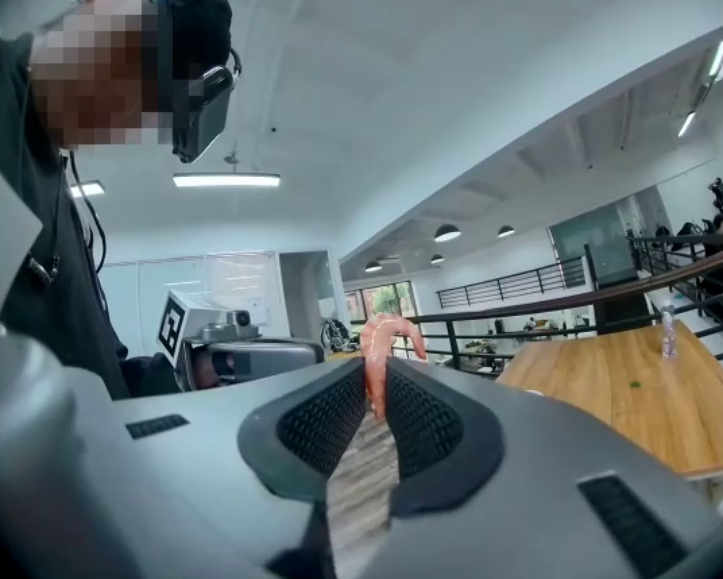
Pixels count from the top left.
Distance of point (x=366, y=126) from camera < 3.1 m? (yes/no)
yes
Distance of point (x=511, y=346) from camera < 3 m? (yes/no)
no
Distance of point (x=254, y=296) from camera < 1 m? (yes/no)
no
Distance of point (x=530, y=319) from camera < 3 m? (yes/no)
no
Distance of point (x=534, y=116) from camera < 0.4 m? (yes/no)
no
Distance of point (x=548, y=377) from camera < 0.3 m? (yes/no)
no
